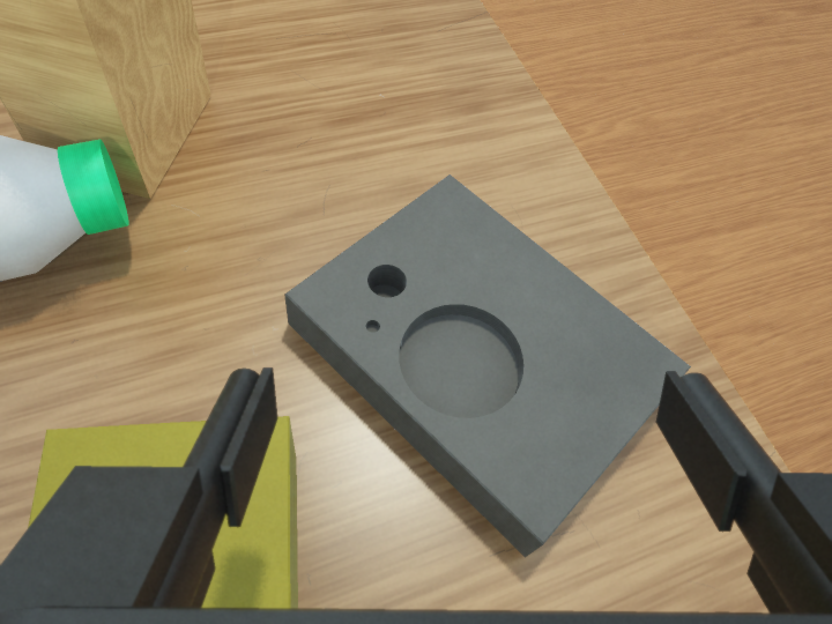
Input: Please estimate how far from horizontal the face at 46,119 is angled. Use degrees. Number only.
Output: 90
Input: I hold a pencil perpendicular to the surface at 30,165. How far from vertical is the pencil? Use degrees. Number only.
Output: 28
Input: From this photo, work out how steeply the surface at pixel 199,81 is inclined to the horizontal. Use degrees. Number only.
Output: 90
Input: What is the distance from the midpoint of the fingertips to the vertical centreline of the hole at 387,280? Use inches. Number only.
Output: 2.9
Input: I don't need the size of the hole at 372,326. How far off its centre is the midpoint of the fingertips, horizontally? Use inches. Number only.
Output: 2.2
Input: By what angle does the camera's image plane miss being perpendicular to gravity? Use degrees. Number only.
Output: 31
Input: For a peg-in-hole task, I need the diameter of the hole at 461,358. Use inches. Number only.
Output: 1.6
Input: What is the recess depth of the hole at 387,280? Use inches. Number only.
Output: 0.5
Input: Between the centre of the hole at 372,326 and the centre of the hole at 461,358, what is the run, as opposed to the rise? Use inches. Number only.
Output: 1.2
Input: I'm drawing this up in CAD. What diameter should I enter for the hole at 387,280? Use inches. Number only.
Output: 0.5
